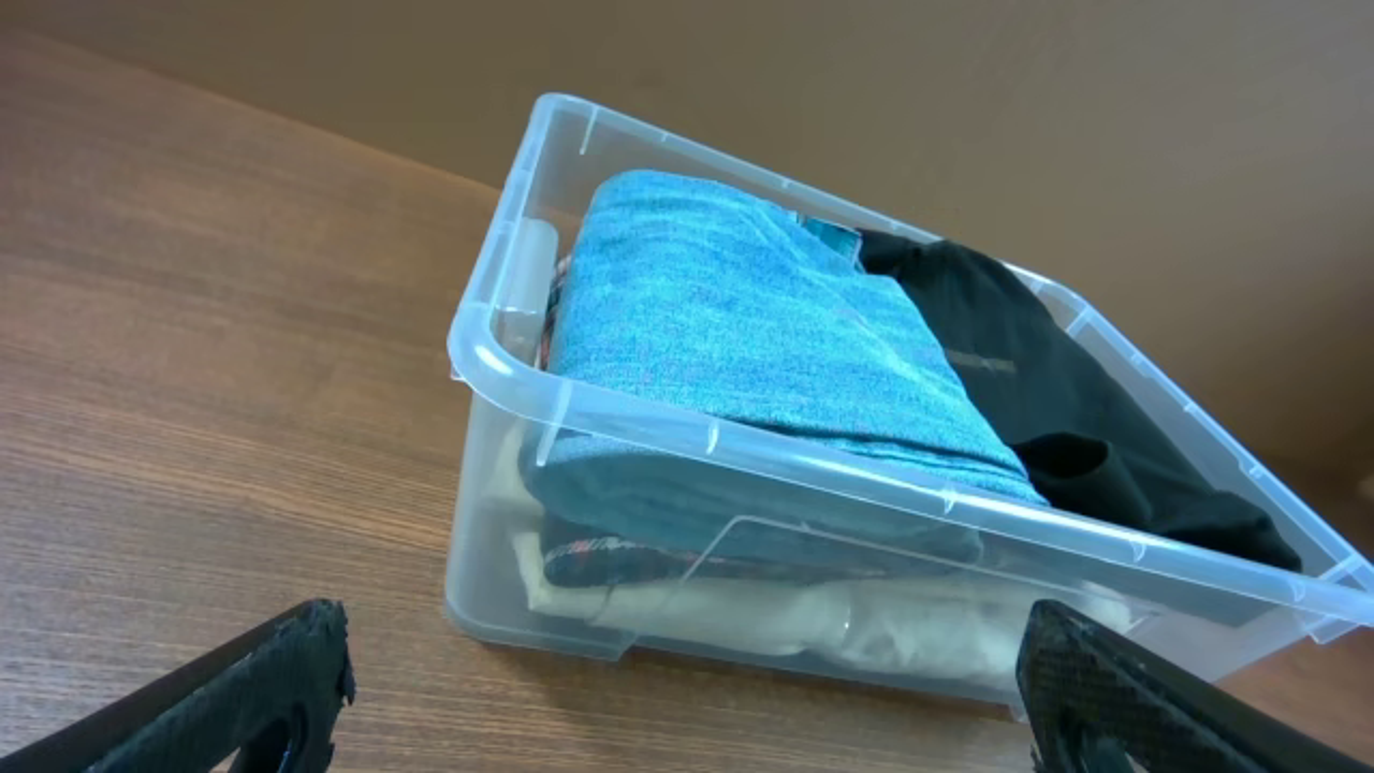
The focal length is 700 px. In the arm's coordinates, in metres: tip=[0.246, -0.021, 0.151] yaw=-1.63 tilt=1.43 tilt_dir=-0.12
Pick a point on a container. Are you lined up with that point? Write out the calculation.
Container: pixel (1214, 608)
Spot straight below the gripper: below the image
Error right in the image ≈ 0.243 m
Error up in the image ≈ 0.113 m
Image right, in the arm's axes = (cos(yaw), sin(yaw)) = (cos(-1.63), sin(-1.63)) = (-0.059, -0.998)
Image up, in the arm's axes = (-sin(yaw), cos(yaw)) = (0.998, -0.059)
Move = error right × image right + error up × image up = 0.243 × (-0.059, -0.998) + 0.113 × (0.998, -0.059) = (0.098, -0.249) m
Target = tip + move = (0.246, -0.021) + (0.098, -0.249) = (0.344, -0.270) m
Distance to move = √(0.098² + (-0.249)²) = 0.268 m
Lined up (within 0.02 m)? 0.268 ≥ 0.02, so no
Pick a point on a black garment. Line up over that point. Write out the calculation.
Black garment: pixel (1108, 471)
Spot straight below the gripper: below the image
Error right in the image ≈ 0.183 m
Error up in the image ≈ 0.139 m
Image right, in the arm's axes = (cos(yaw), sin(yaw)) = (cos(-1.63), sin(-1.63)) = (-0.059, -0.998)
Image up, in the arm's axes = (-sin(yaw), cos(yaw)) = (0.998, -0.059)
Move = error right × image right + error up × image up = 0.183 × (-0.059, -0.998) + 0.139 × (0.998, -0.059) = (0.128, -0.191) m
Target = tip + move = (0.246, -0.021) + (0.128, -0.191) = (0.374, -0.212) m
Distance to move = √(0.128² + (-0.191)²) = 0.230 m
Already lined up (within 0.02 m)? 0.230 ≥ 0.02, so no
